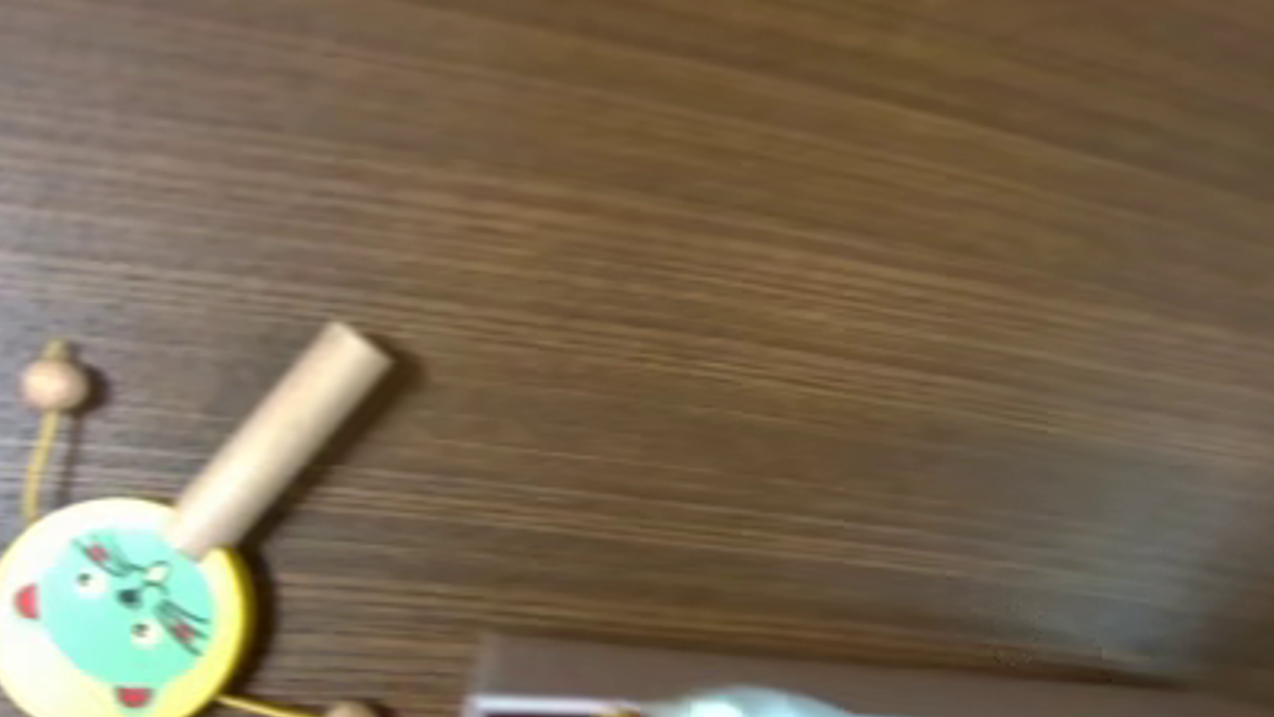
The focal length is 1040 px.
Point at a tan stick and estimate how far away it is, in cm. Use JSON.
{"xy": [342, 364], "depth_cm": 22.2}
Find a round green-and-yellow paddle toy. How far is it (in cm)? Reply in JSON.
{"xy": [122, 591], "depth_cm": 21.6}
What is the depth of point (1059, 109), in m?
0.289
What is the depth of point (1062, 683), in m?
0.265
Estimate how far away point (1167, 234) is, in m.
0.293
